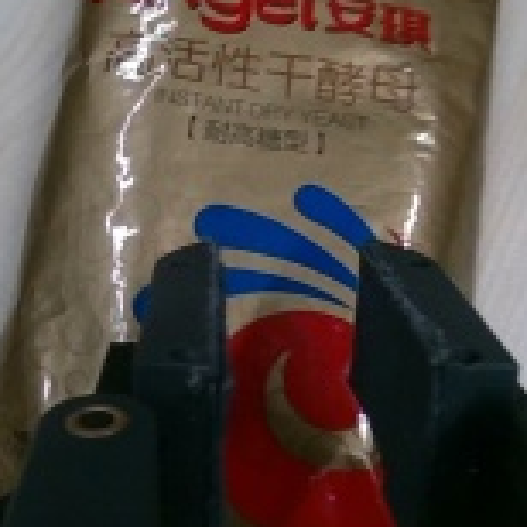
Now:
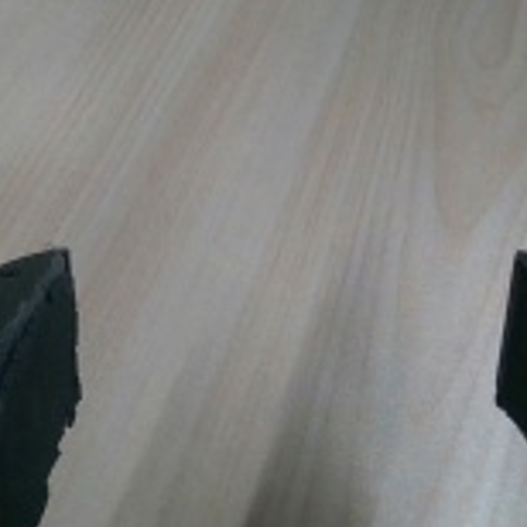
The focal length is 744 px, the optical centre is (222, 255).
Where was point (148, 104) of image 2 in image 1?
hidden
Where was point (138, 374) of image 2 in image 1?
out of view
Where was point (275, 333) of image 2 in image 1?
out of view
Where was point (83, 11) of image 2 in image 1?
hidden
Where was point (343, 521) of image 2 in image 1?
out of view
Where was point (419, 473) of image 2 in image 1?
out of view
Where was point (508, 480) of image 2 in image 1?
out of view
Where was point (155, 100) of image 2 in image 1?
hidden
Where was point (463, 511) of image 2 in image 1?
out of view
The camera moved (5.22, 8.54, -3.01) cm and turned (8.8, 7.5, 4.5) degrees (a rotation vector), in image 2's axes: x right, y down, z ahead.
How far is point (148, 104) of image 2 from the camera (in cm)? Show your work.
Match in image 1: hidden, so can't triangulate
Depth by eye ≈ 17.0 cm
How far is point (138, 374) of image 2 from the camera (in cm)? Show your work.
Match in image 1: out of view, so can't triangulate
Depth by eye ≈ 13.9 cm
